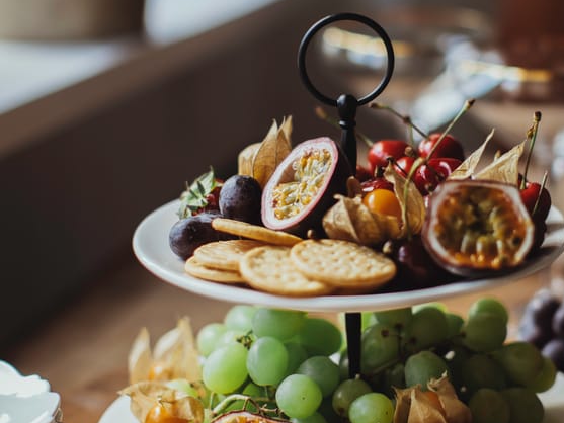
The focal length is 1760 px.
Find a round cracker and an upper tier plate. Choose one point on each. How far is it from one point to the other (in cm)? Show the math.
Round cracker: pixel (343, 264), depth ≈ 84.9 cm
Upper tier plate: pixel (331, 303), depth ≈ 82.8 cm
Offset in the image plane ≈ 1.8 cm
Depth offset = 84.9 - 82.8 = 2.1 cm
Straight-line distance = √(offset in the image plane² + depth offset²) = √(1.8² + 2.1²) = 2.8 cm
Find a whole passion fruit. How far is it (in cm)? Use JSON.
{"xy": [477, 227], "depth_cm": 87.2}
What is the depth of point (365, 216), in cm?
87.9
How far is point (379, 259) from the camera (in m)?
0.858
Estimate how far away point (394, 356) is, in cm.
95.0
